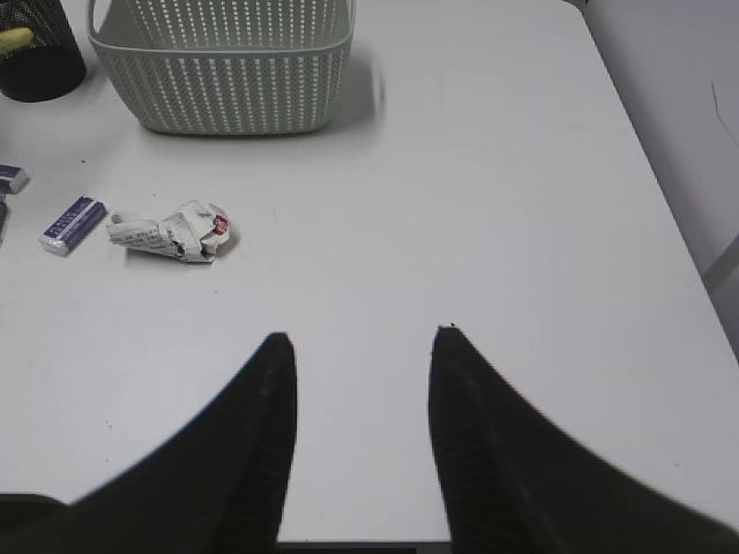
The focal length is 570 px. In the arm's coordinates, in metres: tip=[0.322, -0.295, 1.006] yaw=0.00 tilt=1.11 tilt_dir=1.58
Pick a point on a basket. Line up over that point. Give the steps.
Basket: at (222, 64)
Spot straight below the gripper: below the picture
Error right in the picture ≈ -0.102 m
Error up in the picture ≈ 0.327 m
Picture right, in the arm's axes = (cos(yaw), sin(yaw)) = (cos(0.00), sin(0.00)) = (1.000, 0.000)
Picture up, in the arm's axes = (-sin(yaw), cos(yaw)) = (0.000, 1.000)
Move = error right × picture right + error up × picture up = -0.102 × (1.000, 0.000) + 0.327 × (0.000, 1.000) = (-0.102, 0.327) m
Goal = tip + move = (0.322, -0.295) + (-0.102, 0.327) = (0.220, 0.032) m
Distance to move = √((-0.102)² + 0.327²) = 0.343 m
Lined up to begin with (within 0.02 m)? 0.343 ≥ 0.02, so no
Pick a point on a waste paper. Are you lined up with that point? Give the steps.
Waste paper: at (174, 231)
Spot straight below the gripper: below the picture
Error right in the picture ≈ -0.132 m
Error up in the picture ≈ 0.214 m
Picture right, in the arm's axes = (cos(yaw), sin(yaw)) = (cos(0.00), sin(0.00)) = (1.000, 0.000)
Picture up, in the arm's axes = (-sin(yaw), cos(yaw)) = (0.000, 1.000)
Move = error right × picture right + error up × picture up = -0.132 × (1.000, 0.000) + 0.214 × (0.000, 1.000) = (-0.132, 0.214) m
Goal = tip + move = (0.322, -0.295) + (-0.132, 0.214) = (0.190, -0.081) m
Distance to move = √((-0.132)² + 0.214²) = 0.251 m
Lined up (within 0.02 m)? 0.251 ≥ 0.02, so no
